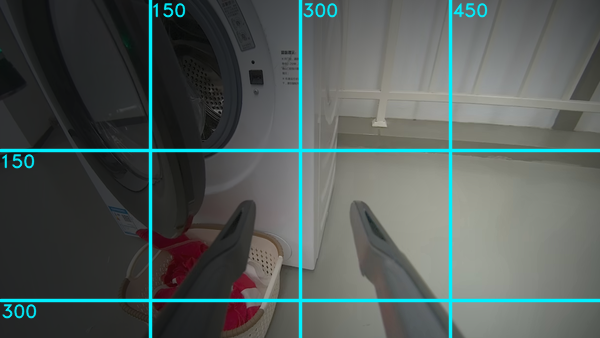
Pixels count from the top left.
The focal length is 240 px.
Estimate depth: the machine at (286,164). 0.442 meters
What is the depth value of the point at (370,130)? 1.254 meters
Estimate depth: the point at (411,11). 1.132 meters
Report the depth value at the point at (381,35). 1.181 meters
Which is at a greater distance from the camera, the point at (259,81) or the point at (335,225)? The point at (335,225)
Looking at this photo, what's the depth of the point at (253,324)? 0.366 meters
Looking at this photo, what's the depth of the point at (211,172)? 0.518 meters
